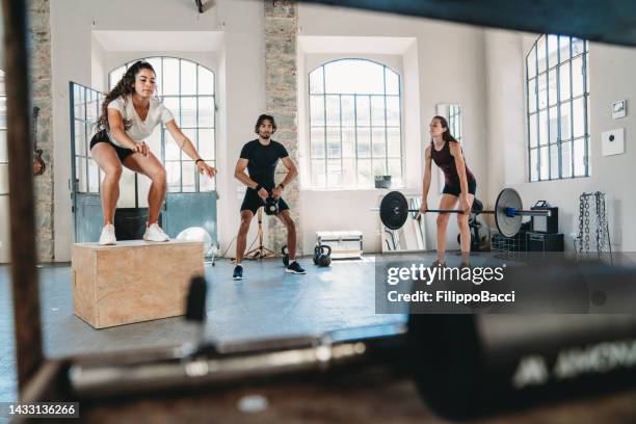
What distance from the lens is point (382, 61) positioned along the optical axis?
9.27 metres

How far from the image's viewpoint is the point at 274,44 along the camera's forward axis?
8.12m

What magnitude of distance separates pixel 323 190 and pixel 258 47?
2893 millimetres

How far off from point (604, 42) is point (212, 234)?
833 centimetres

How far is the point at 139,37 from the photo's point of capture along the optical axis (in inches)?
327

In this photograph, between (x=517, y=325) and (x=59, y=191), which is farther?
(x=59, y=191)

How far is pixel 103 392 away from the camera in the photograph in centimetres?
50

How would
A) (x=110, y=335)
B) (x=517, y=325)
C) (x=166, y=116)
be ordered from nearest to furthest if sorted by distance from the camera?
1. (x=517, y=325)
2. (x=110, y=335)
3. (x=166, y=116)

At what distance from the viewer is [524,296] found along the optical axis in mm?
590

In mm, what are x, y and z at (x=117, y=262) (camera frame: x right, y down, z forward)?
(-1373, 346, 3053)

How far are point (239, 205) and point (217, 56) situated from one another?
3.10 m

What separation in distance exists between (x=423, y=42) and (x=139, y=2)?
533cm

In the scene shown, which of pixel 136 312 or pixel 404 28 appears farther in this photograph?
pixel 404 28

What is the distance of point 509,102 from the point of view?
822cm

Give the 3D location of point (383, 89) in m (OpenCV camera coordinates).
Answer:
(1.39, -2.56, 9.34)

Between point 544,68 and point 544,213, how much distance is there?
405cm

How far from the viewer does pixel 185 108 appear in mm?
8859

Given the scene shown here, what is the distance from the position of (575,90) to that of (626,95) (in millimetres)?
1305

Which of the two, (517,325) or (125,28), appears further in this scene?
(125,28)

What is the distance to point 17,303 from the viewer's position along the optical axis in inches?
19.6

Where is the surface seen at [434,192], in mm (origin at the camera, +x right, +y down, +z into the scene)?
(2291, -377, 8719)

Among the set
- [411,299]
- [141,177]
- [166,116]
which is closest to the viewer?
[411,299]

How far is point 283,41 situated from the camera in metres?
8.13
